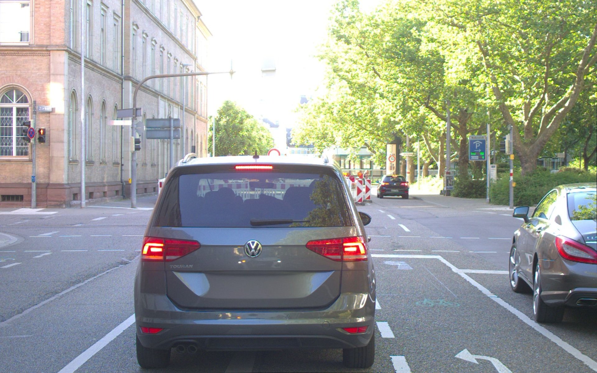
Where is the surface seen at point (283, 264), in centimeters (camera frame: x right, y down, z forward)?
(-9, 56, 729)

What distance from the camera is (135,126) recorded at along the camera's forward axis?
171ft

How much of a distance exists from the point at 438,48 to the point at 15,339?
4404 centimetres

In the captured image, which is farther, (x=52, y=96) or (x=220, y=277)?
(x=52, y=96)

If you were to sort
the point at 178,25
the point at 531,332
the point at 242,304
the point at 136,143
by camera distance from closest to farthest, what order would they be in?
the point at 242,304, the point at 531,332, the point at 136,143, the point at 178,25

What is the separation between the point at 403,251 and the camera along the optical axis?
65.1 feet

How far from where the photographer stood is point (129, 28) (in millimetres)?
51423

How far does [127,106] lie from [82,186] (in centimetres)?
1092

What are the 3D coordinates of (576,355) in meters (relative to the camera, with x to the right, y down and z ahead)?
(2.34, 1.43, 8.91)

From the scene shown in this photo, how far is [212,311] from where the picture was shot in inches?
285

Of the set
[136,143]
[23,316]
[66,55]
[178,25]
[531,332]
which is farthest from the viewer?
[178,25]

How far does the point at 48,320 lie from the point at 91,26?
33.5 m

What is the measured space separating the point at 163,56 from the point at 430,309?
51.1m

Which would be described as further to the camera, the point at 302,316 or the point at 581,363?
the point at 581,363

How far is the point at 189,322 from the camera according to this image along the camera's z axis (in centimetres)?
726

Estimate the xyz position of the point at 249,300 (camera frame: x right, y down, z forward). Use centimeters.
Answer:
(-32, 80, 725)

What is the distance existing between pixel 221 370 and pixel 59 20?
33985 mm

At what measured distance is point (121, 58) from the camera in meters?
49.4

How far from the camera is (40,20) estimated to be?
131 feet

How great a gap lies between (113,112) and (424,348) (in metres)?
40.6

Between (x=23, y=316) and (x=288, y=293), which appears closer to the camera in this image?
(x=288, y=293)

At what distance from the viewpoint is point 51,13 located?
39.9 metres

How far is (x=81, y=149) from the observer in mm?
42273
